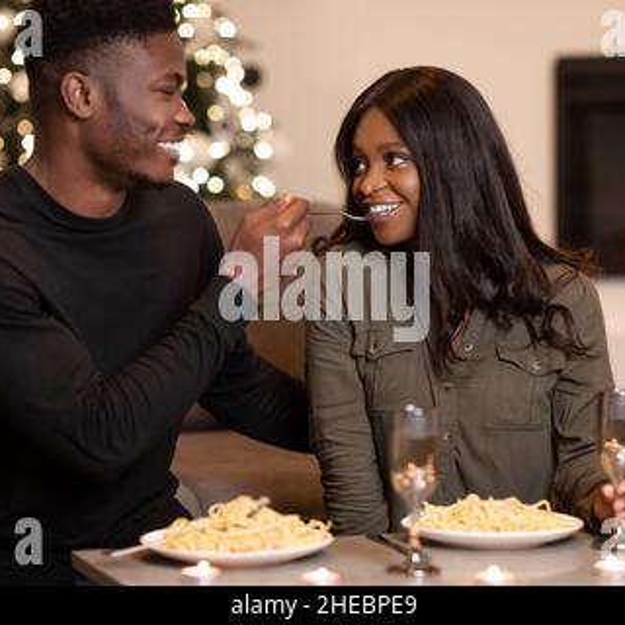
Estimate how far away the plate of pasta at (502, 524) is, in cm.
308.2
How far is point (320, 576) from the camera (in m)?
2.936
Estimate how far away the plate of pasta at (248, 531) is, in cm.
298.8
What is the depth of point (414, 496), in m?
2.919
